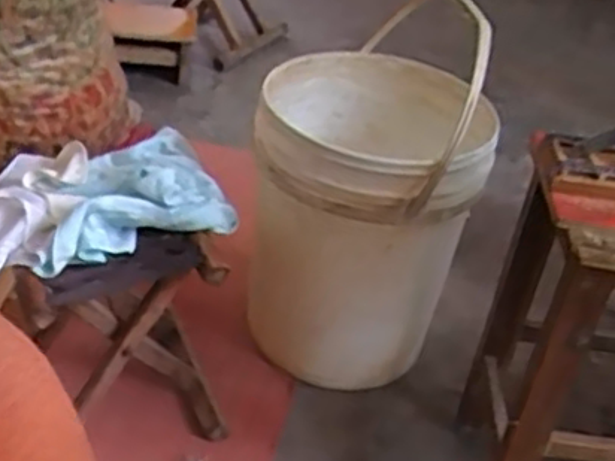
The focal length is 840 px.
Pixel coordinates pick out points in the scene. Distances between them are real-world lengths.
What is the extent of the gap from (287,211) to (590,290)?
403 millimetres

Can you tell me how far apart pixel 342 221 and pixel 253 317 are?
0.821ft

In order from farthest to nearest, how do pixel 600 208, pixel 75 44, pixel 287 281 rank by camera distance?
1. pixel 75 44
2. pixel 287 281
3. pixel 600 208

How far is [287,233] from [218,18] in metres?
1.37

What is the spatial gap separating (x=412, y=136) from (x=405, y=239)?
0.934 feet

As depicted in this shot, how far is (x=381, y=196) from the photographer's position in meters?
0.98

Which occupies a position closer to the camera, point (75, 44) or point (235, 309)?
point (235, 309)

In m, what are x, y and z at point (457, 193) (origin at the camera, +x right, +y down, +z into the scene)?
(0.181, -0.045, 1.013)

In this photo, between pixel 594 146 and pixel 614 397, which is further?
pixel 614 397

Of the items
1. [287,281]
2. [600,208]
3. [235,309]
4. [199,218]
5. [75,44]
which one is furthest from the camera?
[75,44]

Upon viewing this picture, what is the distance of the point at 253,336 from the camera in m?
1.19

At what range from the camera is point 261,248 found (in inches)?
43.78

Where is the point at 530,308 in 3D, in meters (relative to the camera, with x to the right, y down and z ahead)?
(0.273, 0.095, 1.022)

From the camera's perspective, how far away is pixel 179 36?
2.04 m

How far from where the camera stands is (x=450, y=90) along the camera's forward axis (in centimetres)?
123.1

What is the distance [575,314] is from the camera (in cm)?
78.1

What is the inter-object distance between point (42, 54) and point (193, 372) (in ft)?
1.99

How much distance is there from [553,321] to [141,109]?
133.5 cm

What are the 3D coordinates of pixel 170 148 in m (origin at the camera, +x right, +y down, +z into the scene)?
(-0.174, -0.104, 1.068)

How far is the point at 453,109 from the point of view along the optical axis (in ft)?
4.08

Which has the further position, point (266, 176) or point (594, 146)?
point (266, 176)

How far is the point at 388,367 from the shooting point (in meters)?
1.17

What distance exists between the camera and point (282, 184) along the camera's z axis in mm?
1020
